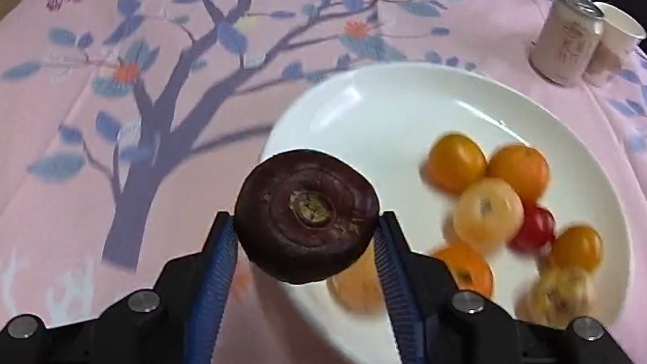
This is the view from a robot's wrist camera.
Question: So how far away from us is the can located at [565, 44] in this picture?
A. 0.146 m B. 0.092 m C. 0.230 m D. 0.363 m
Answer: D. 0.363 m

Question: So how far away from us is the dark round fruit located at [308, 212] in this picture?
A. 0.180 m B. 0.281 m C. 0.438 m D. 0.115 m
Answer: D. 0.115 m

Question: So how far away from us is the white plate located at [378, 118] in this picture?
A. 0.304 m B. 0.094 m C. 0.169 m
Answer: A. 0.304 m

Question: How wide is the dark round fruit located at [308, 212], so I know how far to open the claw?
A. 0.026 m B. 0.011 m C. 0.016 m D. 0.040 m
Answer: D. 0.040 m

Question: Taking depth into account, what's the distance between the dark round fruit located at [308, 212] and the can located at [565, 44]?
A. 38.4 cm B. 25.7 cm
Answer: A. 38.4 cm

